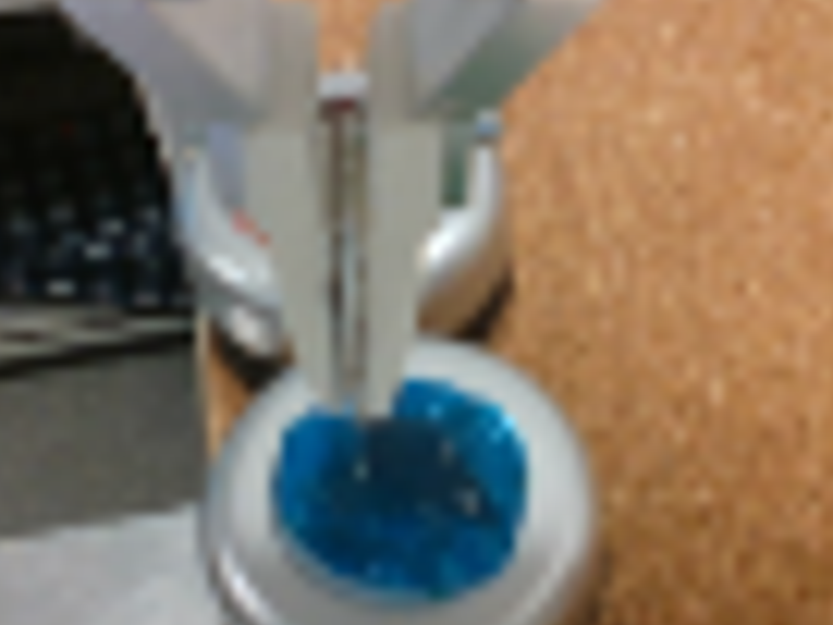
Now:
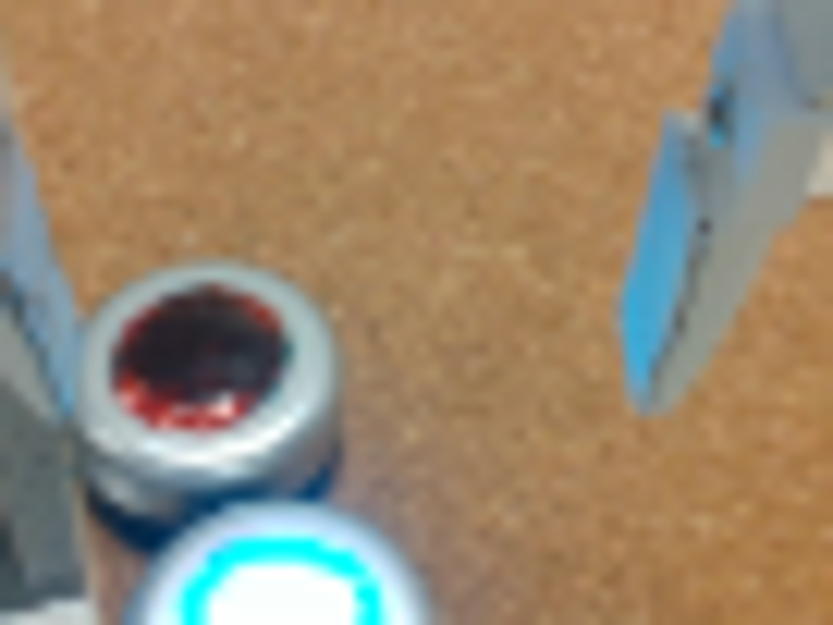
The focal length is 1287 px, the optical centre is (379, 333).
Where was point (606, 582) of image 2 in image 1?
[830, 467]
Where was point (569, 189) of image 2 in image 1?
[820, 5]
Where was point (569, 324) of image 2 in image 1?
[807, 162]
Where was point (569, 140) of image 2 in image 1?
out of view
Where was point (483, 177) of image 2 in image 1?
out of view
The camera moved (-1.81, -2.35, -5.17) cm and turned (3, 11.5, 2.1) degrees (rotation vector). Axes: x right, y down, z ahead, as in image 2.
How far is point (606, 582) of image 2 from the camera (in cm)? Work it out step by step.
In image 1: (830, 467)
Lens distortion: small
Corrected for the turn = (830, 467) rotated by (-3, -11.5, -2.1) degrees = (563, 516)
Shift in y = 516 - 582 = -66 px
Pixels from centre = 516 - 333 = 183 px
Depth = (focal length * move down - pixels from centre * move ahead) / shift = (1287 * (-2.35) - 183 * (-5.17)) / (-66) = (-3024.45 - (-946.11)) / (-66) = -2078.34 / (-66) = 31.5 cm
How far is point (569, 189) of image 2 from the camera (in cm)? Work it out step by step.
In image 1: (820, 5)
Lens distortion: small
Corrected for the turn = (820, 5) rotated by (-3, -11.5, -2.1) degrees = (533, 79)
Shift in y = 79 - 189 = -110 px
Pixels from centre = 79 - 333 = -254 px
Depth = (focal length * move down - pixels from centre * move ahead) / shift = (1287 * (-2.35) - (-254) * (-5.17)) / (-110) = (-3024.45 - 1313.18) / (-110) = -4337.63 / (-110) = 39.4 cm
